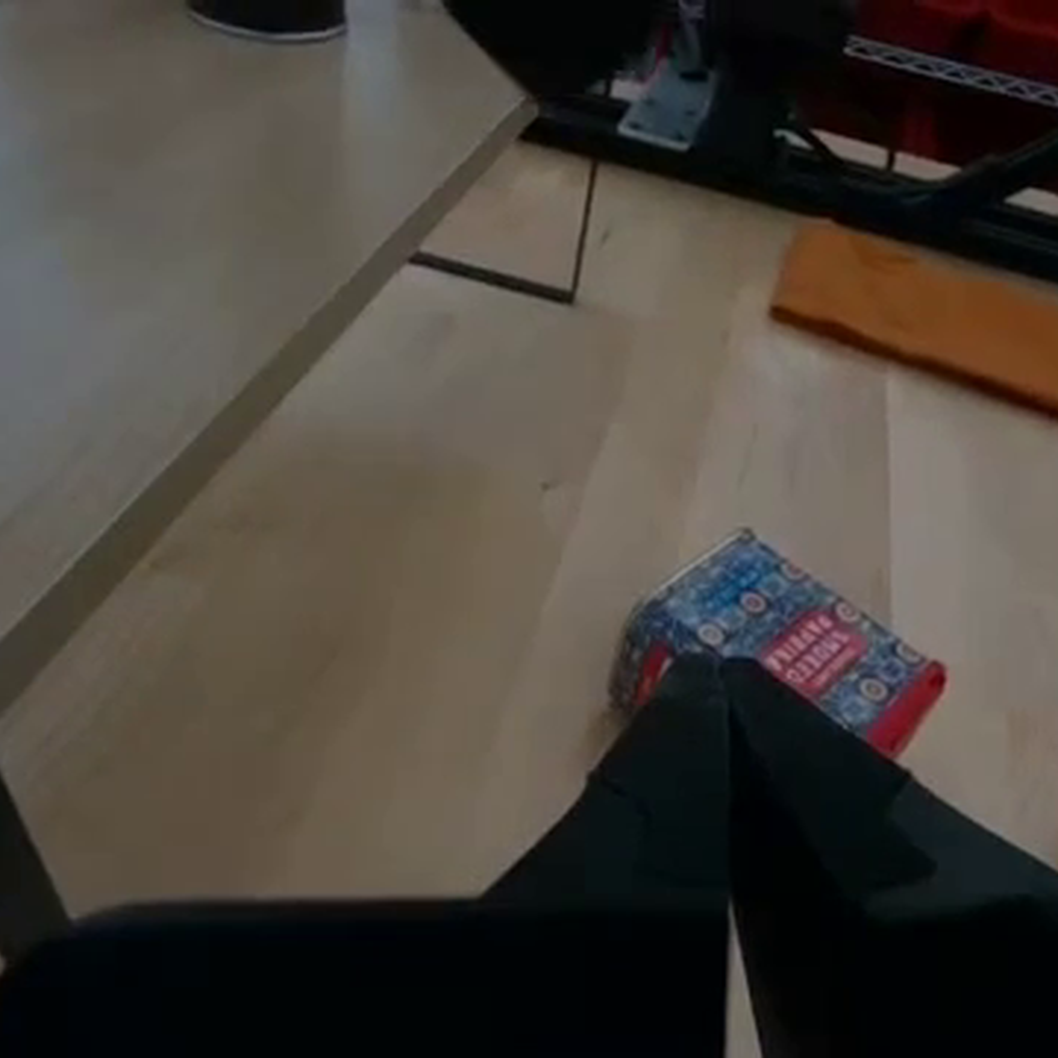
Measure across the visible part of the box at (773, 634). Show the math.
Actual size ≈ 9.4 cm
Opposite edges: (637, 611), (938, 662)
Size in pixels = √((938 − 637)² + (662 − 611)²) = 305 px
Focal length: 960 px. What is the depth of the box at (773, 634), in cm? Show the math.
Depth = focal length × actual size / size in pixels = 960 × 9.4 / 305 = 29.6 cm
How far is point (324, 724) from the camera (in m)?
0.286
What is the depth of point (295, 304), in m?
0.189
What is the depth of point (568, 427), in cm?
41.8
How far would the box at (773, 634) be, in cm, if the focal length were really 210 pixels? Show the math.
Depth = focal length × actual size / size in pixels = 210 × 9.4 / 305 = 6.5 cm
